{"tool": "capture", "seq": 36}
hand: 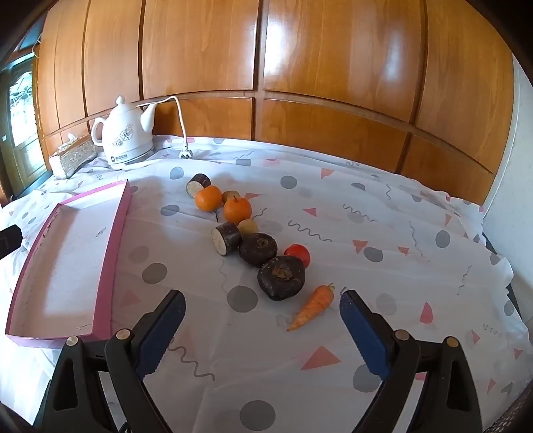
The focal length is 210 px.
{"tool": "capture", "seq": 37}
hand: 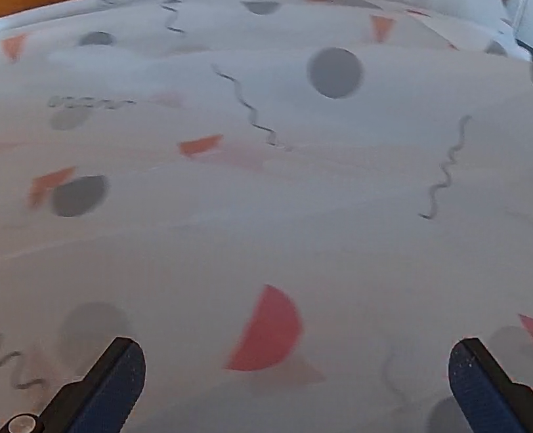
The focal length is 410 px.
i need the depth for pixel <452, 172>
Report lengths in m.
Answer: 0.204
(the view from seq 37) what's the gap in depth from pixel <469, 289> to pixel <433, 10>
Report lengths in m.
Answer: 0.188
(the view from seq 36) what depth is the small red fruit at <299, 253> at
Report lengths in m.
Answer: 0.223
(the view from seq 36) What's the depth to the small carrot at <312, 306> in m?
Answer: 0.181
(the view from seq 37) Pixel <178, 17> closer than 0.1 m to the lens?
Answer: No.
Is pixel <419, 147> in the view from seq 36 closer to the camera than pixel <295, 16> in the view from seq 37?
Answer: No.
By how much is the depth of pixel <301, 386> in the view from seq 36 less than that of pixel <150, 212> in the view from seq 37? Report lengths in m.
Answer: 0.051
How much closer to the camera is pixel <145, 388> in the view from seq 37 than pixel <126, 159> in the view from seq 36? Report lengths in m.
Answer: 0.305
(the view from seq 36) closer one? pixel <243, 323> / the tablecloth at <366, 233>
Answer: pixel <243, 323>
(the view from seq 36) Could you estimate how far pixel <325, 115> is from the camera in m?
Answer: 0.408
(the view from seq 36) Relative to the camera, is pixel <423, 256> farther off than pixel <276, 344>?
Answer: Yes.
